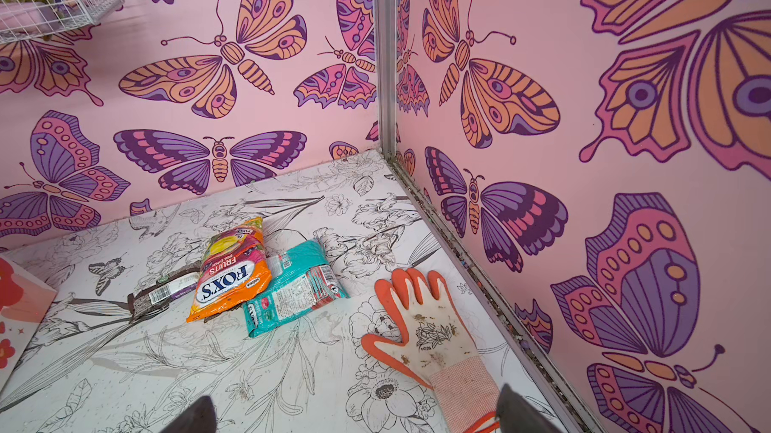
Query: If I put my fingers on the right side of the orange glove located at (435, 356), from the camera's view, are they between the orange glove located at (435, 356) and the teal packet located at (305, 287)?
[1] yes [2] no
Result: 2
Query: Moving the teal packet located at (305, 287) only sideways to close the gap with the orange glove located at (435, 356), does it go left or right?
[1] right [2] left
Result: 1
